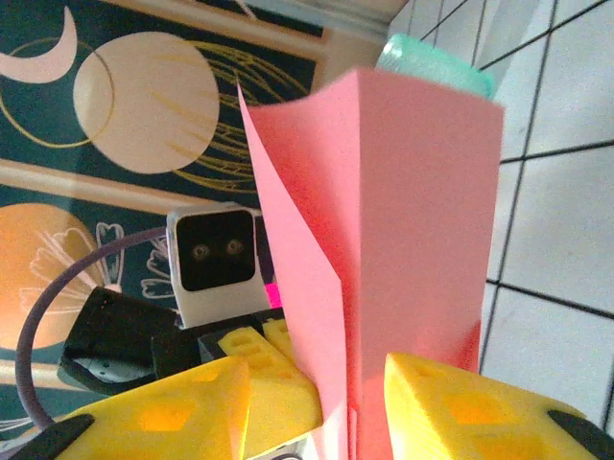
Kindly provide the distance between point (322,369) and the folded paper at (403,211).

approx. 61 millimeters

Find out if the folded paper at (403,211) is farther than 200 millimeters from the camera

no

I want to know how far point (322,369) is from the camera.

approx. 128 millimeters

I want to know how far point (224,175) is from the camera.

approx. 710 millimeters

